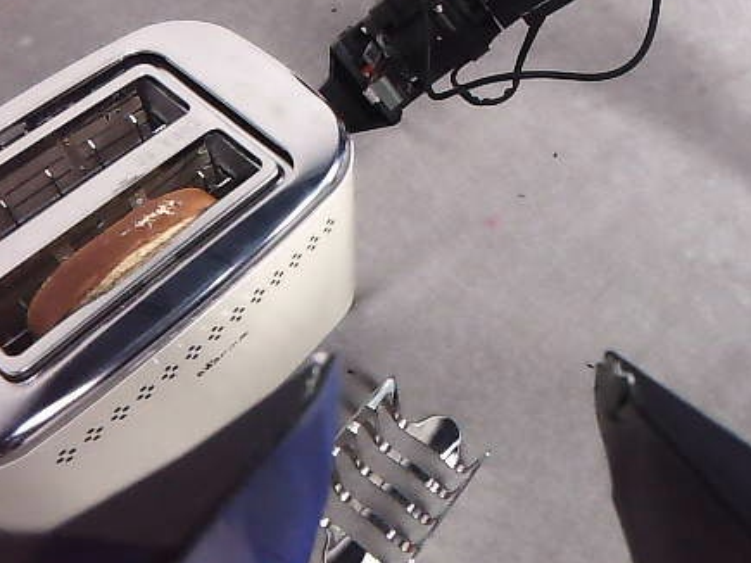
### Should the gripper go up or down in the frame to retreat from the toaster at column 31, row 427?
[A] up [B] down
[A]

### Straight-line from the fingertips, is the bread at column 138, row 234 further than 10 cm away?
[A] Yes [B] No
[A]

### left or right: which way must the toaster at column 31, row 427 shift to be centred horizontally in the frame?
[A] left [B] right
[B]

